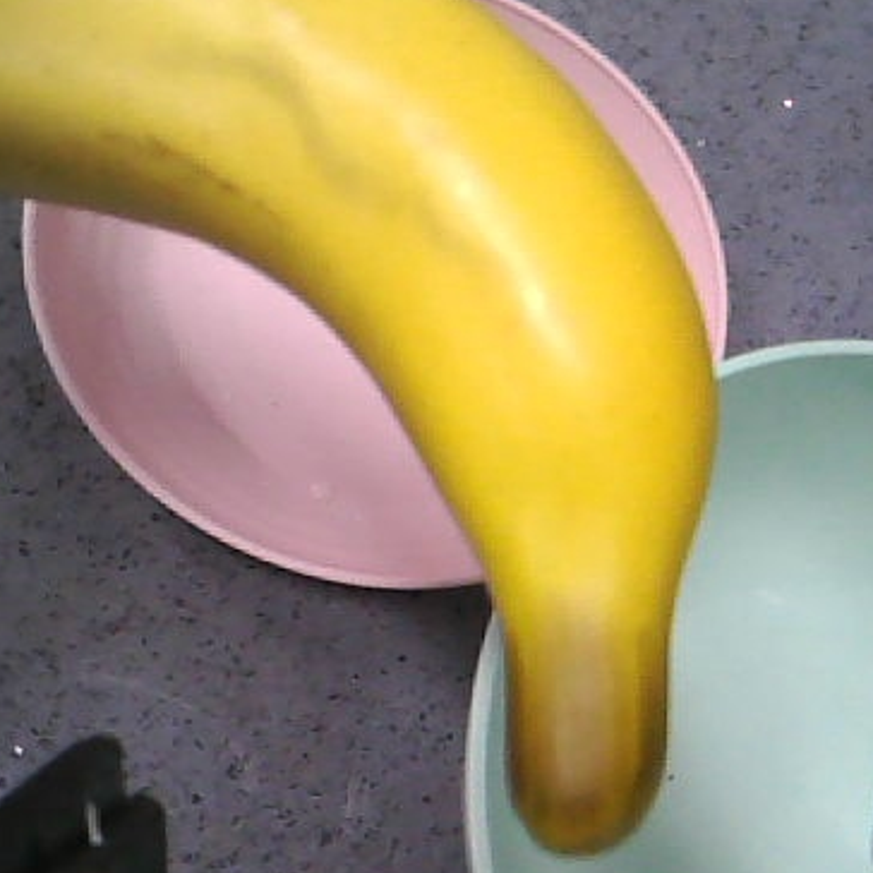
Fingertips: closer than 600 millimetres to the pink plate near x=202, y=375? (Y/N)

Y

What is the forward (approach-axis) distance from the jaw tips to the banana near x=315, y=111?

about 0.032 metres

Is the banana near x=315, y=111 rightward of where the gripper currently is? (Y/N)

N

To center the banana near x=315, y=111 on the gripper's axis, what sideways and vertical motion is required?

left: 0.022 metres / up: 0.065 metres

